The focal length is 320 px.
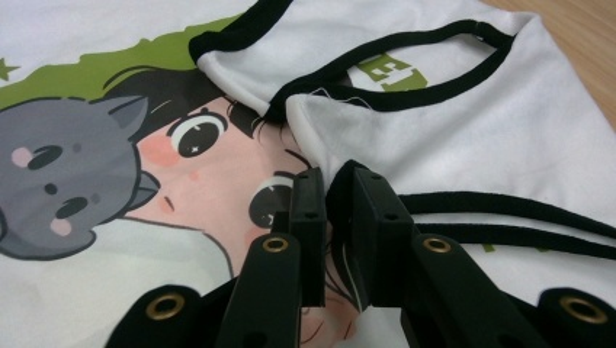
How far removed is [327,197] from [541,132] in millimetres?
114

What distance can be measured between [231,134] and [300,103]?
0.120 ft

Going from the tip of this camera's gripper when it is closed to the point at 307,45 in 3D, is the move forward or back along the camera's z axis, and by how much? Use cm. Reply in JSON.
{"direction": "forward", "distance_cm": 4.2}

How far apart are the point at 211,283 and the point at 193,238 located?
1.8 cm

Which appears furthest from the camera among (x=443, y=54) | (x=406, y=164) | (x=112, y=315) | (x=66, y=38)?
(x=443, y=54)

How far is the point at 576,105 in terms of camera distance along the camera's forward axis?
15.0 cm

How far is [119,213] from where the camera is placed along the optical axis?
11.3 centimetres

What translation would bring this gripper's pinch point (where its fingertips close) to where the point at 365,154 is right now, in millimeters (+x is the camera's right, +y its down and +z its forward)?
(12, -14, 4)

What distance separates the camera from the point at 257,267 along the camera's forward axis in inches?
2.46

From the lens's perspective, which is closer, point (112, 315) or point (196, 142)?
point (112, 315)

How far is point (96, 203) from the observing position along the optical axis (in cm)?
11.4

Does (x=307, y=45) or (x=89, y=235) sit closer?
(x=89, y=235)

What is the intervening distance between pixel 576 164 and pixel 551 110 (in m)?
0.030

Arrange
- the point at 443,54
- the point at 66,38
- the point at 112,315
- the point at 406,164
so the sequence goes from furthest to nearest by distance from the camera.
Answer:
the point at 443,54 > the point at 66,38 > the point at 406,164 > the point at 112,315

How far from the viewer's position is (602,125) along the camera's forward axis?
0.472ft

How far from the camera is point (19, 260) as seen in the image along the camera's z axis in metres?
0.102

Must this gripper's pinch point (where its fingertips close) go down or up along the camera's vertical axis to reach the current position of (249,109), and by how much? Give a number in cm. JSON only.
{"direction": "up", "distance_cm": 3.4}

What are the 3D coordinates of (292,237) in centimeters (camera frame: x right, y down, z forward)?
(-0.3, 1.5, 7.3)

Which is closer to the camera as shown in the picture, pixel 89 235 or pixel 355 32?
pixel 89 235

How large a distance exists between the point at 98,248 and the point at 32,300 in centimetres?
2.2

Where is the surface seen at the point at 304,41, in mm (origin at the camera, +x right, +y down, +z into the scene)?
(-2, -66, 157)

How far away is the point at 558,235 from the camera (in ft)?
0.348

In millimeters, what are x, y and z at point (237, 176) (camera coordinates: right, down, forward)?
(-27, 1, 123)

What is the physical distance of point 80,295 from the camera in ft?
0.324

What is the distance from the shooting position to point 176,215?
114 mm

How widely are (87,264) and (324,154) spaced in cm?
8.6

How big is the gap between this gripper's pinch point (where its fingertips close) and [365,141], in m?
0.024
